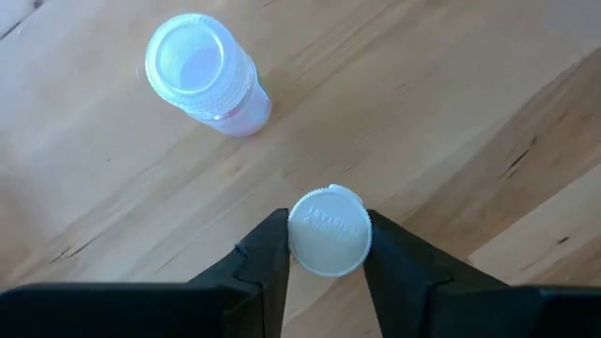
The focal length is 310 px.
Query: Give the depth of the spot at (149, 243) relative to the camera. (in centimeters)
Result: 15.7 centimeters
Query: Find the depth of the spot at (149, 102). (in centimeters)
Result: 16.0 centimeters
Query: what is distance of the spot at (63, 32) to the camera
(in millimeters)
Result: 166 millimeters
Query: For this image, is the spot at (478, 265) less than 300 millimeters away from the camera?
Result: yes
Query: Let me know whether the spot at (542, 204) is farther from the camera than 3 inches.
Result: yes
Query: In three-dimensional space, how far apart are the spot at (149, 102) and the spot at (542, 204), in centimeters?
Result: 20.2 centimeters
